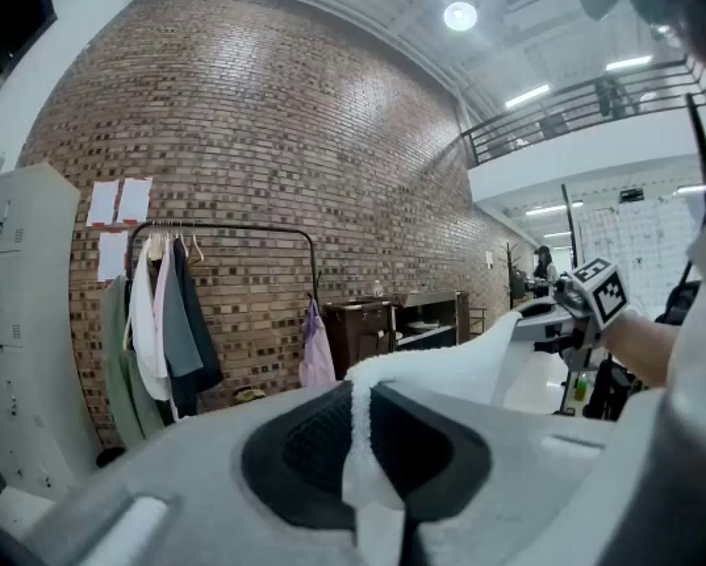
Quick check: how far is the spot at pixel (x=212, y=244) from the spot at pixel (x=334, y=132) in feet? 4.7 ft.
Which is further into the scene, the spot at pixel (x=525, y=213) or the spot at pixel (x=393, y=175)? The spot at pixel (x=525, y=213).
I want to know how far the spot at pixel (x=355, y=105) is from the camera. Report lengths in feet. 5.6 ft.
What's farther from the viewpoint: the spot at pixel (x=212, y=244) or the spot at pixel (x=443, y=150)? The spot at pixel (x=443, y=150).
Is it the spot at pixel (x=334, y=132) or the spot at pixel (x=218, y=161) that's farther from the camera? The spot at pixel (x=334, y=132).
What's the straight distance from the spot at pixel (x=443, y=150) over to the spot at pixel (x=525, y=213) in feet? 8.0 ft.
